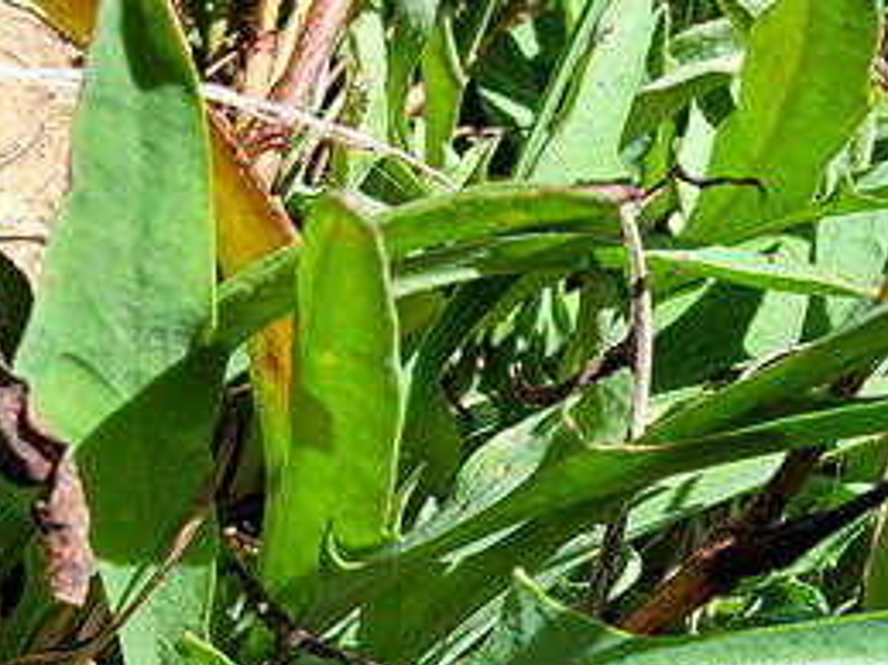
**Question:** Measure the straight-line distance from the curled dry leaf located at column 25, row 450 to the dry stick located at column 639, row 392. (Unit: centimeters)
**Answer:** Around 8.8 centimeters.

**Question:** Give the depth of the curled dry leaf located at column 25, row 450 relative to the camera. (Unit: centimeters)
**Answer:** Around 38.8 centimeters.

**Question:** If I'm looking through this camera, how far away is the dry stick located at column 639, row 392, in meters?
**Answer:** Around 0.419 meters.

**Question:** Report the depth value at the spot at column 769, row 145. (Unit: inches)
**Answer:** Around 19.4 inches.

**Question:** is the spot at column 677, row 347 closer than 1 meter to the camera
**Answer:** Yes.

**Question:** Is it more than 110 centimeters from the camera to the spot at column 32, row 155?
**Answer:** No.

